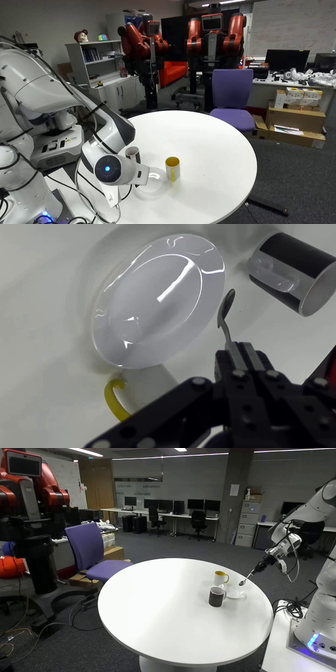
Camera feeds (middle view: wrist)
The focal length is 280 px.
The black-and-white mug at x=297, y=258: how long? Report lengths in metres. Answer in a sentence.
The longest visible dimension of the black-and-white mug at x=297, y=258 is 0.132 metres.

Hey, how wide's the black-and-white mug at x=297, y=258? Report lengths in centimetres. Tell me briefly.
The black-and-white mug at x=297, y=258 is roughly 8.2 centimetres across.

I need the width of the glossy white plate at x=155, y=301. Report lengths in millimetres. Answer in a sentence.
The real width of the glossy white plate at x=155, y=301 is roughly 187 millimetres.

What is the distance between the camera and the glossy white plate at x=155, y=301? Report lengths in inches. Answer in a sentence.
The camera sees the glossy white plate at x=155, y=301 at a depth of 13.6 inches.

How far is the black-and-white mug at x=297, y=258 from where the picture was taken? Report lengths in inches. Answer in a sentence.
From the lens, the black-and-white mug at x=297, y=258 is about 14.7 inches away.

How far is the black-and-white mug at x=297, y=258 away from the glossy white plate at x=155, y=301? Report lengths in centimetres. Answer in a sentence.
In the real scene, the black-and-white mug at x=297, y=258 and the glossy white plate at x=155, y=301 are separated by 19.6 centimetres, point to point.

